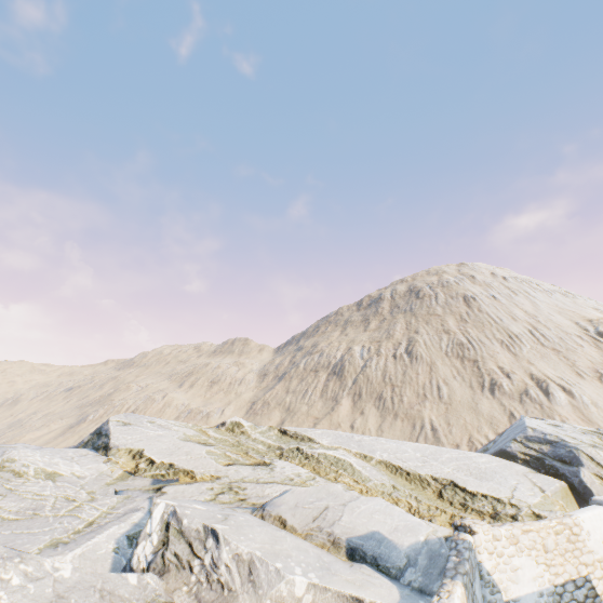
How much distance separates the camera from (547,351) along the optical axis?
181 feet

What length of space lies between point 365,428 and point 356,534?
42.4 m

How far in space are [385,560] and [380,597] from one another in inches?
61.7

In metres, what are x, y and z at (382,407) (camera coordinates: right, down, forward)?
(12.07, 16.34, 51.66)

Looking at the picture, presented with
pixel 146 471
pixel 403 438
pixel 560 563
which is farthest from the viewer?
pixel 403 438

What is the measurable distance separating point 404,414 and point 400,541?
43.4 meters

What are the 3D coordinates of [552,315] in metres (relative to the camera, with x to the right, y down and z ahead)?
(48.25, 3.06, 67.69)

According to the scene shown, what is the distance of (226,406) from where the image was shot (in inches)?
2721

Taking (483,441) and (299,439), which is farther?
(483,441)

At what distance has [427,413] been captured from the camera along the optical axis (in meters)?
47.3

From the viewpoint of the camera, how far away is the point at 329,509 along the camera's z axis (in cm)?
894

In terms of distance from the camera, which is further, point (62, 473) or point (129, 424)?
point (129, 424)

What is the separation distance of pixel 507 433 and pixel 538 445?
4670mm

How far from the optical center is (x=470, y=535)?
868 centimetres

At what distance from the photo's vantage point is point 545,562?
9481 millimetres

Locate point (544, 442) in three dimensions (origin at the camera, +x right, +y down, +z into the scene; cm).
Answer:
(1297, 767, 1852)

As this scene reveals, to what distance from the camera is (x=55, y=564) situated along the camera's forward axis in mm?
4828

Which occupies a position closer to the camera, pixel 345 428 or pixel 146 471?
pixel 146 471

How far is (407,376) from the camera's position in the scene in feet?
185

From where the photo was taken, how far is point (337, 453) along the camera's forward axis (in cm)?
1480

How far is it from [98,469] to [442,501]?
42.7 ft

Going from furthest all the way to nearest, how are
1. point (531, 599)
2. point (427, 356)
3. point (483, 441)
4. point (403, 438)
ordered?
1. point (427, 356)
2. point (403, 438)
3. point (483, 441)
4. point (531, 599)

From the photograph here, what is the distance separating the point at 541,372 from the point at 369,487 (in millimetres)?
48297
